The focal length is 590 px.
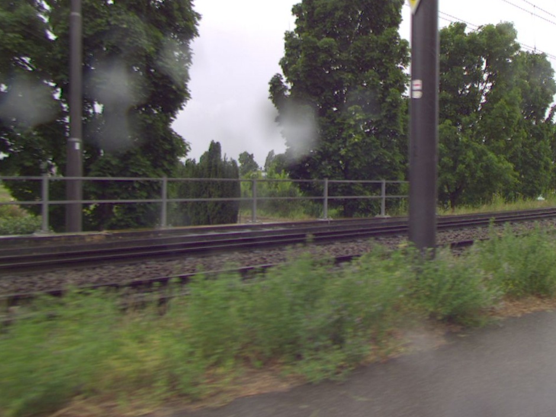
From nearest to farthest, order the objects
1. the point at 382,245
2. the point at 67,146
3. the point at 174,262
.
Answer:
the point at 382,245 < the point at 174,262 < the point at 67,146

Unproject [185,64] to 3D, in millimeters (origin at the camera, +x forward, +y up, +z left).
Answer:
(14332, 3385, 2247)

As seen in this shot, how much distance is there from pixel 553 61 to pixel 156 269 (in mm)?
34787

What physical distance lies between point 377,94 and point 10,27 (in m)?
11.4

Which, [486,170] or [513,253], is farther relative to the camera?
[486,170]

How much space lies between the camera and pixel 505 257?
6.08m

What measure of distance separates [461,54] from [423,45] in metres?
22.5

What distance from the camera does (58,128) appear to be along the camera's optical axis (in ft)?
46.1

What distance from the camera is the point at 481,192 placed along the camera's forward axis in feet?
91.5

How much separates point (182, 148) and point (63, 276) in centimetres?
1074

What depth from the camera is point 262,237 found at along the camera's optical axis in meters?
12.4

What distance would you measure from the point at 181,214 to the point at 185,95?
15.4 metres

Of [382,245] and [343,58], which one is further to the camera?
[343,58]

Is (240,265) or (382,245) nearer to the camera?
(382,245)

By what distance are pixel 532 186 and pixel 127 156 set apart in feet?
90.0

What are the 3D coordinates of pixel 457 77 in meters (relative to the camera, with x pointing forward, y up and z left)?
(26.34, 5.80, -8.25)

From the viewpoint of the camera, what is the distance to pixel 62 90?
46.3 ft

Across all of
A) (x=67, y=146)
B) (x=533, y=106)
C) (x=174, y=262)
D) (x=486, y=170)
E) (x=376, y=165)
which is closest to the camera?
(x=174, y=262)

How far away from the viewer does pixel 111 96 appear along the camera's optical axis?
13.5 m

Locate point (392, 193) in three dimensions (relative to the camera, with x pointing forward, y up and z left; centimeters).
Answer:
(1814, 43, -359)

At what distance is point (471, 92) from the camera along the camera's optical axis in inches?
1038

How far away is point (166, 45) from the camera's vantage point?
1431cm

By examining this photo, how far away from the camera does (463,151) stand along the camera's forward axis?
25927 mm
